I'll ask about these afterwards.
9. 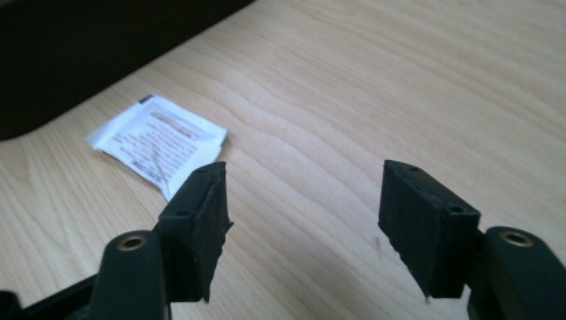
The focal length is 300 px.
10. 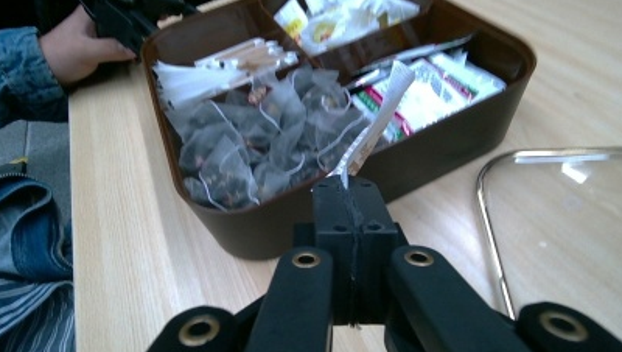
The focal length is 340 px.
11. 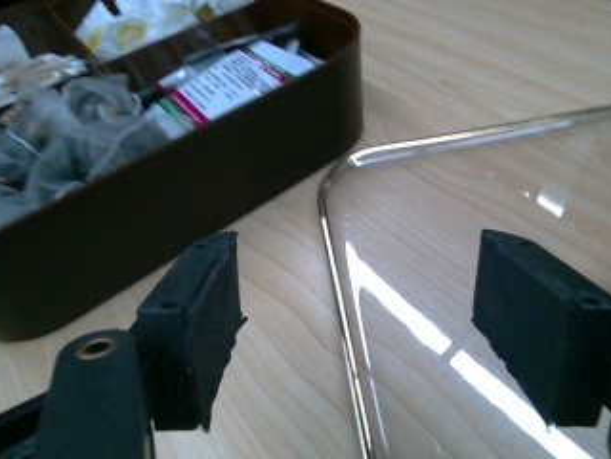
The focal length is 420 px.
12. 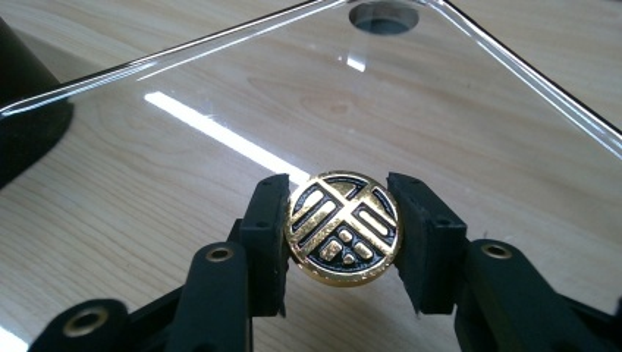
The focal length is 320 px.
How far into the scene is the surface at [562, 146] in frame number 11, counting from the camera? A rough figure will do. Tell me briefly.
233mm from the camera.

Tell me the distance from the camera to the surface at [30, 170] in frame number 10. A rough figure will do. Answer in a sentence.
It's 1347mm away.

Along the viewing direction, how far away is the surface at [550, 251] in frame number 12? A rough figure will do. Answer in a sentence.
I'd estimate 131mm.

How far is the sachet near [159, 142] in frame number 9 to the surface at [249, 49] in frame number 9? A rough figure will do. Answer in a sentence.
It's about 92mm.

